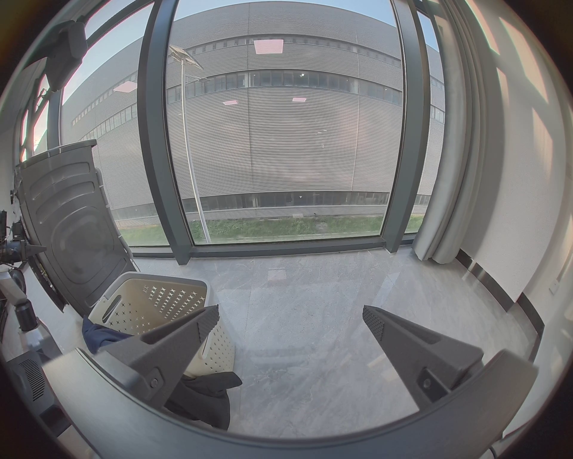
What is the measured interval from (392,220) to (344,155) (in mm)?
571

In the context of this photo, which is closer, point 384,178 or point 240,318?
point 240,318

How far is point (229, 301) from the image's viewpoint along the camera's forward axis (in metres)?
0.69

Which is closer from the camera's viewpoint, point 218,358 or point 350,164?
point 218,358

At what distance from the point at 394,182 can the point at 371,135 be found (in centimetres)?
35.9

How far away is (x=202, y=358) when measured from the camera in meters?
0.24

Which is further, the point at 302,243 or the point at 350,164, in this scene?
the point at 302,243

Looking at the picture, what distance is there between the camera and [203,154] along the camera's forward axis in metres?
0.75

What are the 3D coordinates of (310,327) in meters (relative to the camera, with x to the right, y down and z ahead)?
(0.100, 0.413, 0.583)

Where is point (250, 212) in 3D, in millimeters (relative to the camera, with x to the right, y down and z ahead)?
(-224, -101, 949)

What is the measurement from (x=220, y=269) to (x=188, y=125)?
0.86 meters

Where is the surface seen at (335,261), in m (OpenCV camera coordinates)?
(0.316, 0.203, 0.960)

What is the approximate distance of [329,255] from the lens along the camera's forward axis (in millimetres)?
1011

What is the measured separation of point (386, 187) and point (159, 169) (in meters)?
1.38

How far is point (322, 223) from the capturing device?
102.6cm

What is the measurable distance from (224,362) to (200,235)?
0.84 meters

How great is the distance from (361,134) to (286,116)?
17.42 inches

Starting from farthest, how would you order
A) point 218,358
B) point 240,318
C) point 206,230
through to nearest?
point 206,230 > point 240,318 > point 218,358

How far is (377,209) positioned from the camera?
3.311ft

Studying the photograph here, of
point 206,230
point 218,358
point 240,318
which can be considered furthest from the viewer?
point 206,230

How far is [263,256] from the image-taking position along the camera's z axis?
101.1 cm

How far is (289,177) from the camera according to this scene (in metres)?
0.86

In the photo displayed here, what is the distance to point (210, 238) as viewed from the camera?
101.6 centimetres
